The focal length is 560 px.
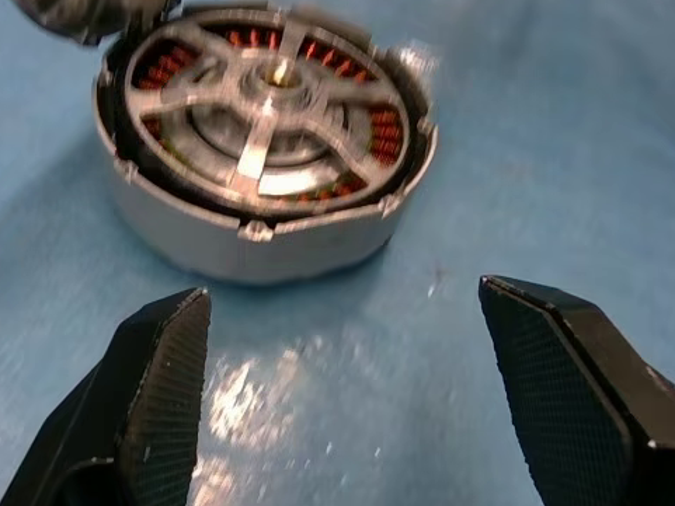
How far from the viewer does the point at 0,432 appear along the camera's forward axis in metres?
0.12

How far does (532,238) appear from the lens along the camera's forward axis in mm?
194

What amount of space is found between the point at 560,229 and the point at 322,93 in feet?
0.32

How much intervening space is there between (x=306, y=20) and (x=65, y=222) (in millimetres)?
101

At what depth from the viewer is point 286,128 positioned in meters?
0.15

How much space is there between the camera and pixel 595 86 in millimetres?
258

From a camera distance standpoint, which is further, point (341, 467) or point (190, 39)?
point (190, 39)

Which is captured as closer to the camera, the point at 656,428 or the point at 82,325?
the point at 656,428

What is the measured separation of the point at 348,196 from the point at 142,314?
72 mm

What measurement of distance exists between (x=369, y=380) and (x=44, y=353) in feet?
0.27

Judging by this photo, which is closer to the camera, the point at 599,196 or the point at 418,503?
the point at 418,503

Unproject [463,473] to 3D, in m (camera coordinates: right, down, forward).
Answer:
(0.032, 0.055, 0.145)

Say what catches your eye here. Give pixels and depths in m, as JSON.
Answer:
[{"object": "housing", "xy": [253, 245], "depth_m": 0.138}, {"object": "spoked rotor", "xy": [264, 111], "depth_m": 0.153}]

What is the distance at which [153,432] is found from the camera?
7.1 cm

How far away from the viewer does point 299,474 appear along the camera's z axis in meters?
0.13

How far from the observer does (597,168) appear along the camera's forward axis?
22.4 cm

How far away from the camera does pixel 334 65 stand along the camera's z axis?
0.591 feet

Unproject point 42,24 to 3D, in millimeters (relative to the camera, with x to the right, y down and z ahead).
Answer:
(-70, -55, 125)
